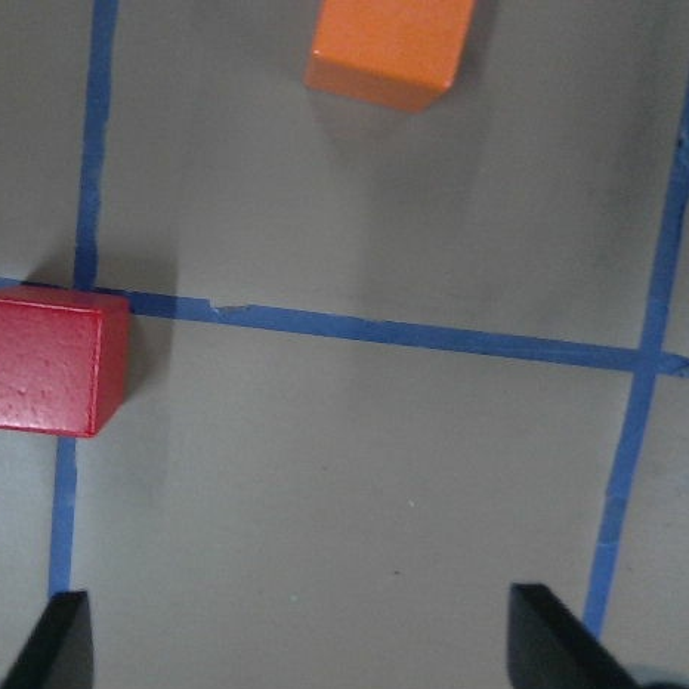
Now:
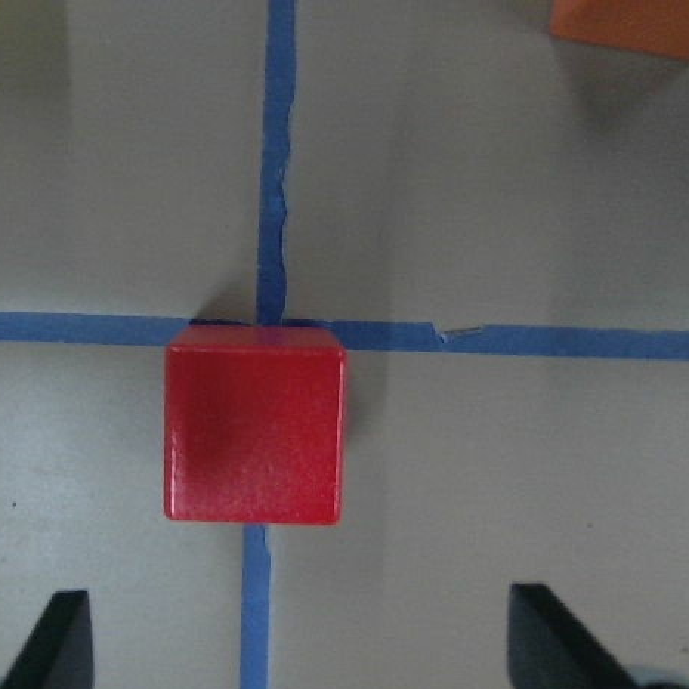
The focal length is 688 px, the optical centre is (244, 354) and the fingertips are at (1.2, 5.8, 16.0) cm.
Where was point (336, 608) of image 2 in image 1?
[126, 514]
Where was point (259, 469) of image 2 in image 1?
[36, 392]
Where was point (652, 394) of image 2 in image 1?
[375, 369]
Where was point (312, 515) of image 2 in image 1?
[75, 429]
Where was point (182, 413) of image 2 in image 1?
out of view
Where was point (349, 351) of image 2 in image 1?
[141, 316]
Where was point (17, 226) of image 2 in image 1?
out of view
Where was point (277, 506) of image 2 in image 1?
[49, 420]
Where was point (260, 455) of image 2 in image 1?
[38, 382]
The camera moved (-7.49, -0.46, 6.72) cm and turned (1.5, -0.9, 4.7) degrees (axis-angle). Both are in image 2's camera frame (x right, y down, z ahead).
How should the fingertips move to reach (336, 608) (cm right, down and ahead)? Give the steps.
Same point in image 1: (126, 514)
Lens distortion: small
Corrected for the turn = (126, 514) rotated by (-1.5, 0.9, -4.7) degrees = (151, 541)
Disparity in x = 151 - 336 = -185 px
Pixels from centre = 151 - 244 = -93 px
Depth = (focal length * move right - pixels from centre * move ahead) / disparity = (688 * (-7.49) - (-93) * 6.72) / (-185) = (-5153.12 - (-624.96)) / (-185) = -4528.16 / (-185) = 24.5 cm
Right of the camera = (x - centre x) * depth / focal length = (336 - 244) * 24.5 / 688 = 3.3 cm
Down from the camera = (y - centre y) * depth / focal length = (608 - 354) * 24.5 / 688 = 9.0 cm
Offset = (right, down, depth) - fingertips = (3.3, 9.0, 24.5) - (1.2, 5.8, 16.0) = (2.1, 3.2, 8.5) cm
Between the fingers? no
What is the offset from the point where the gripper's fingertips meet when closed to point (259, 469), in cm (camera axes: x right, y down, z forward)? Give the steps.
Same point in image 1: (36, 392)
Lens distortion: small
Corrected for the turn = (36, 392) rotated by (-1.5, 0.9, -4.7) degrees = (52, 426)
Disparity in x = 52 - 259 = -207 px
Pixels from centre = 52 - 244 = -192 px
Depth = (focal length * move right - pixels from centre * move ahead) / disparity = (688 * (-7.49) - (-192) * 6.72) / (-207) = (-5153.12 - (-1290.24)) / (-207) = -3862.88 / (-207) = 18.7 cm
Right of the camera = (x - centre x) * depth / focal length = (259 - 244) * 18.7 / 688 = 0.4 cm
Down from the camera = (y - centre y) * depth / focal length = (469 - 354) * 18.7 / 688 = 3.1 cm
Offset = (right, down, depth) - fingertips = (0.4, 3.1, 18.7) - (1.2, 5.8, 16.0) = (-0.8, -2.7, 2.7) cm
Between the fingers? no
